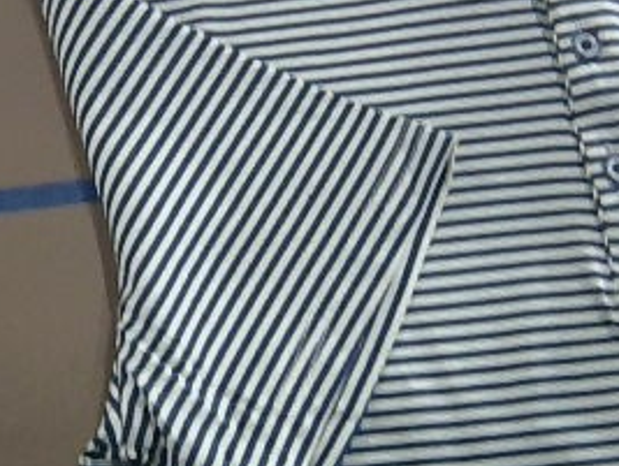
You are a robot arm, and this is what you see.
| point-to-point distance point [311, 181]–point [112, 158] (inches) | 3.1 |
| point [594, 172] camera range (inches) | 17.3 |
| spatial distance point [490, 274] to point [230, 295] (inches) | 3.9 |
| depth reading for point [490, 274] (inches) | 16.6 |
